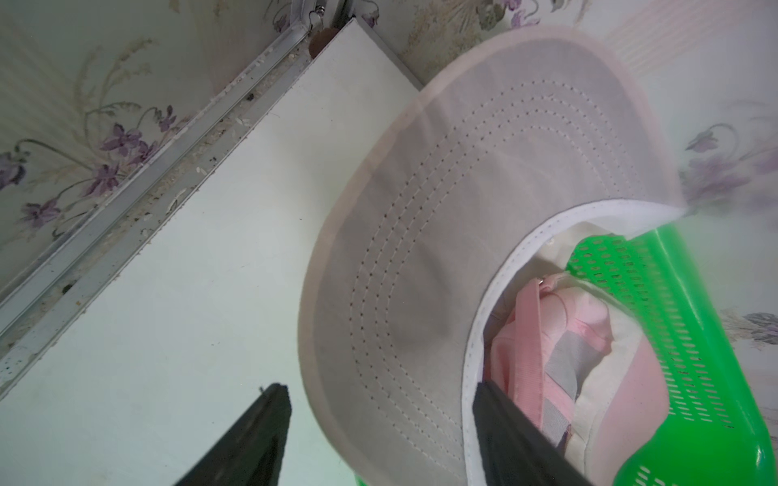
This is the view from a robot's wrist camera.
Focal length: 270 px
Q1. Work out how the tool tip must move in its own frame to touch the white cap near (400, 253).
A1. right: 0.2 in, then up: 1.5 in, then forward: 0.9 in

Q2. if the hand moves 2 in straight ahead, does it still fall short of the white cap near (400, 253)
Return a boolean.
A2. false

